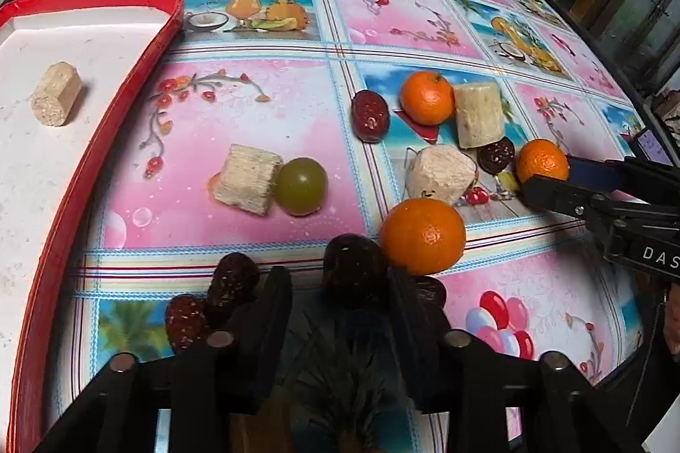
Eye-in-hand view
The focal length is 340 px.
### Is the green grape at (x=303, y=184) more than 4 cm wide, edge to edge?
no

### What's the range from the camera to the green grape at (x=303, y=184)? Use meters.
It's 0.138 m away.

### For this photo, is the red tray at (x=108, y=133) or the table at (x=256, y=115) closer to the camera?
The red tray is the nearer one.

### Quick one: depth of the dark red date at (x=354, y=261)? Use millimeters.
Maybe 117 mm.

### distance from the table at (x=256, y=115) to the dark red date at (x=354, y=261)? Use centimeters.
About 10.4 cm, straight-line.

